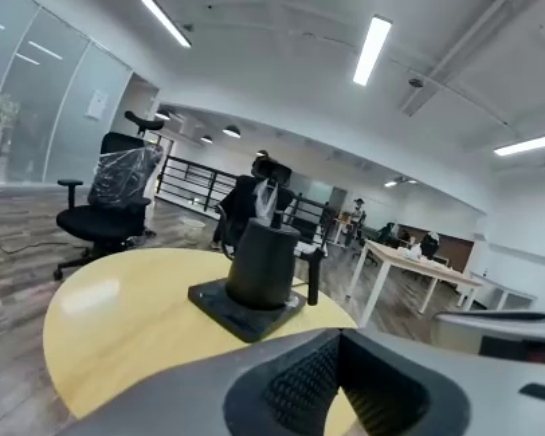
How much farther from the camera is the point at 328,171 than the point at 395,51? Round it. 336 centimetres
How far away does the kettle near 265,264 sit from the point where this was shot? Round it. 36 centimetres
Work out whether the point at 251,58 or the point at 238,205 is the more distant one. The point at 251,58
